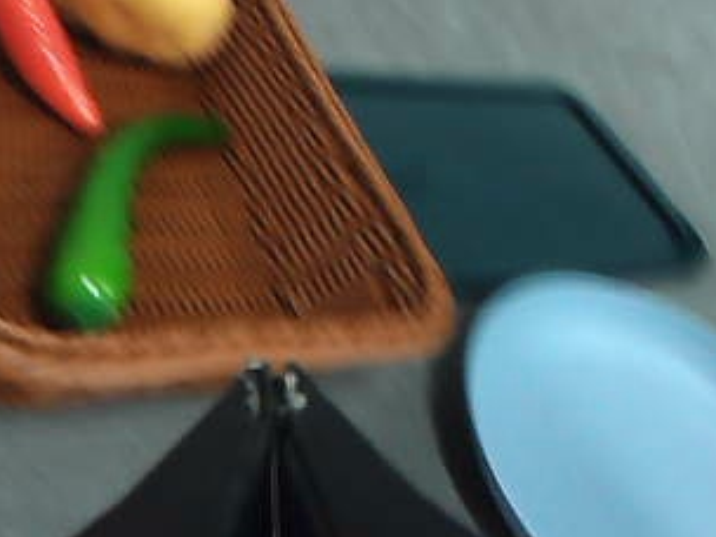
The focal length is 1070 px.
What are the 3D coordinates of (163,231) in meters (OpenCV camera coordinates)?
(-0.080, -0.015, 0.437)

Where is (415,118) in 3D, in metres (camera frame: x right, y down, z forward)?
(0.032, -0.084, 0.597)

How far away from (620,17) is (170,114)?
469 mm

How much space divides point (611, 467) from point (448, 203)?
0.153 m

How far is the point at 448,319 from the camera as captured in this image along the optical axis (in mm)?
407

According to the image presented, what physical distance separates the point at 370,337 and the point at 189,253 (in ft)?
0.330

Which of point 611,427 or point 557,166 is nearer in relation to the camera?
point 611,427

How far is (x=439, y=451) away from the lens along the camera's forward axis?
1.463 ft

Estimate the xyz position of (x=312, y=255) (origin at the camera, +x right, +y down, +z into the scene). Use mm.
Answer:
(-19, -5, 445)

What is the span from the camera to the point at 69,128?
45.1cm

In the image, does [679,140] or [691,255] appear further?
[679,140]

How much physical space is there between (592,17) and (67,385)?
0.612 meters

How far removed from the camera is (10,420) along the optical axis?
0.361 m

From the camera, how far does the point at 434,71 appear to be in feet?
2.138

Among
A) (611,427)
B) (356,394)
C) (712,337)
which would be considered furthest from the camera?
(712,337)

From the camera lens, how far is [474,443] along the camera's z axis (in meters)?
0.455

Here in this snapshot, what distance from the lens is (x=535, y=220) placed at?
22.98 inches

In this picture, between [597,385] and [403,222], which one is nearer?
[403,222]

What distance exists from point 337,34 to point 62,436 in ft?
1.129

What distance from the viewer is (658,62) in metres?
0.808

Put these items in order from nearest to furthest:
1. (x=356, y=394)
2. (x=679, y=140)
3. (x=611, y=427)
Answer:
(x=356, y=394) < (x=611, y=427) < (x=679, y=140)

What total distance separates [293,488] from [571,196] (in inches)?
20.72

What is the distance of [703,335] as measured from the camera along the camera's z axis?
552 mm
